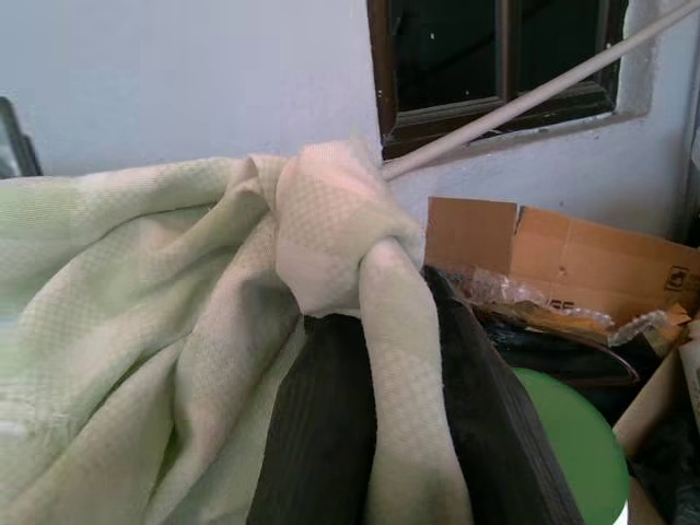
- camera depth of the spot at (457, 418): 60 millimetres
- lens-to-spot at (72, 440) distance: 74 millimetres
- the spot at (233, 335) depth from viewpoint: 81 millimetres
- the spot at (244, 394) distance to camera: 80 millimetres
